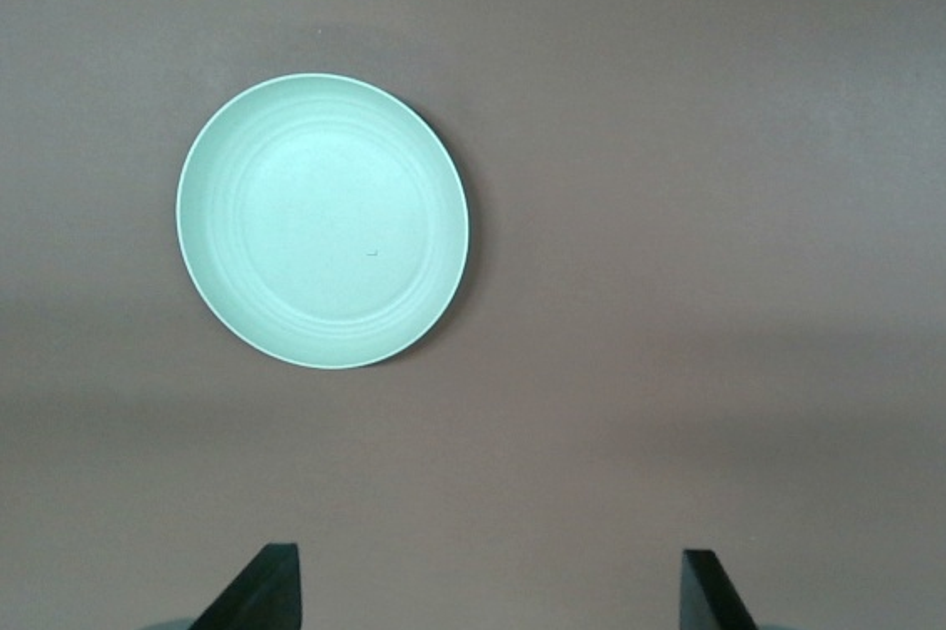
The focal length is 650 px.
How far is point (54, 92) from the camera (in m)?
0.502
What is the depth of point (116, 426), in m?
0.559
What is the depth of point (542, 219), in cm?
51.6
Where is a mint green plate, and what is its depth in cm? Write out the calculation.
Pixel: (325, 213)
Edges: (322, 74), (322, 366)
Size in pixels = 366 - 74 = 292 px
Real size ≈ 22.7 cm
Depth = focal length × real size / size in pixels = 650 × 22.7 / 292 = 50.5 cm
